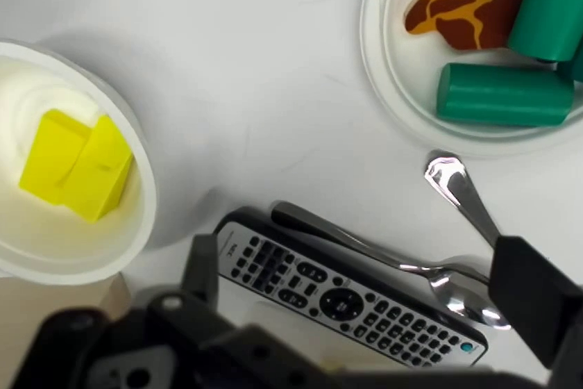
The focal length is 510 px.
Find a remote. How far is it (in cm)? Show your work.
Location: (343, 305)
Opposite edges: (214, 231), (468, 366)
Size in pixels = sqrt((468 - 214)^2 + (366 - 231)^2) = 288 px
Physical size ≈ 20.1 cm
Depth = focal length * physical size / size in pixels = 510 * 20.1 / 288 = 35.6 cm
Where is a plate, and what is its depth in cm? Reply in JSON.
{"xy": [406, 76], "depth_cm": 27.7}
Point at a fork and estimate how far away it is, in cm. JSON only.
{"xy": [465, 197], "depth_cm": 31.3}
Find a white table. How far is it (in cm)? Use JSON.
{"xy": [253, 84], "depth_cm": 29.9}
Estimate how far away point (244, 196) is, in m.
0.338
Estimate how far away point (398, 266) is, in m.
0.339
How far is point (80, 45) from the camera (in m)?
0.305
